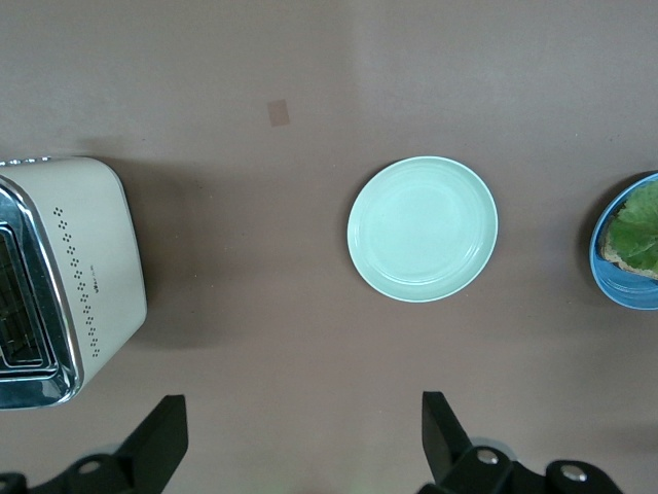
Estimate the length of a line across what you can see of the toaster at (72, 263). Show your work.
True size ≈ 26.8 cm
Edges: (72, 157), (72, 396)
Size in pixels = 396 - 157 = 239 px
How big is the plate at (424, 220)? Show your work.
True size ≈ 20.1 cm
Edges: (348, 229), (497, 229)
Size in pixels = 497 - 348 = 149 px
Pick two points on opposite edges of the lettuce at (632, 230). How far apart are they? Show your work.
True size ≈ 10.2 cm
Edges: (632, 192), (632, 267)
Size in pixels = 267 - 192 = 75 px
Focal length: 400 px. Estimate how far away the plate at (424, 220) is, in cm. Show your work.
Distance = focal length · true size / size in pixels = 400 · 20.1 / 149 = 54.0 cm
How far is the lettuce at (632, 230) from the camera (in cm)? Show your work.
Distance = focal length · true size / size in pixels = 400 · 10.2 / 75 = 54.4 cm
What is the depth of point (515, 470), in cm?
10.0
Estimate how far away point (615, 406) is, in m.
0.640
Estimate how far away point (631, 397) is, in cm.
63.5
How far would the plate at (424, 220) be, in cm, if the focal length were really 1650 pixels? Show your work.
Distance = focal length · true size / size in pixels = 1650 · 20.1 / 149 = 222.6 cm
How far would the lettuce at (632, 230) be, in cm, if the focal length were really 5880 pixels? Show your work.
Distance = focal length · true size / size in pixels = 5880 · 10.2 / 75 = 799.7 cm
